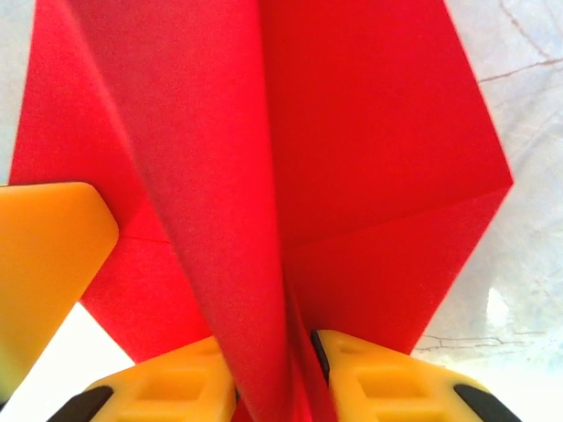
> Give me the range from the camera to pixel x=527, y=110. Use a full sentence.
Looking through the camera, pixel x=527, y=110 is about 69 millimetres away.
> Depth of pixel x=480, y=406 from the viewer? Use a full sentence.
The camera's distance to pixel x=480, y=406 comes out to 56 millimetres.
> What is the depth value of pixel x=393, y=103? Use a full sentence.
Relative to the camera, pixel x=393, y=103 sits at a depth of 72 millimetres.
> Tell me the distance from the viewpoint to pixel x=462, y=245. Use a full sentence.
From the viewpoint of this photo, pixel x=462, y=245 is 80 millimetres away.
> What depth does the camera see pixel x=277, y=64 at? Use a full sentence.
The camera depth at pixel x=277, y=64 is 71 millimetres.
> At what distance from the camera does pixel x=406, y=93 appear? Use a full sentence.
In camera coordinates, pixel x=406, y=93 has a depth of 72 millimetres.
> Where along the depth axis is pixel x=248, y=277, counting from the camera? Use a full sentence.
From where the picture was taken, pixel x=248, y=277 is about 65 millimetres away.
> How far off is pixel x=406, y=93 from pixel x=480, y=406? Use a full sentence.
Pixel x=480, y=406 and pixel x=406, y=93 are 56 millimetres apart.
